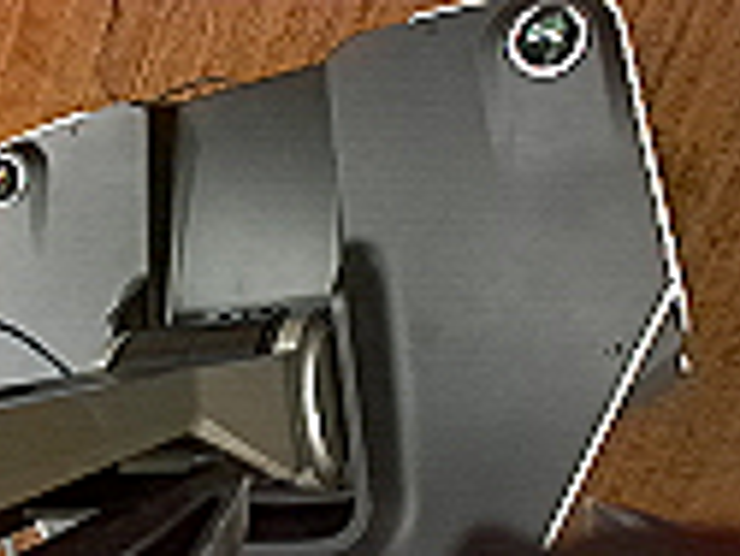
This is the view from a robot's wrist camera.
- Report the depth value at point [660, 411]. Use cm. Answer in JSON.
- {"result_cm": 62.8}
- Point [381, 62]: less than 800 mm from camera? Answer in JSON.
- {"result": true}
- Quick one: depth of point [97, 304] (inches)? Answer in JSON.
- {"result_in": 19.5}
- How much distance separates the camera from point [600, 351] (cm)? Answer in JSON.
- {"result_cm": 37.1}
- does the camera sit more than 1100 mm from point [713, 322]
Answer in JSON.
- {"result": false}
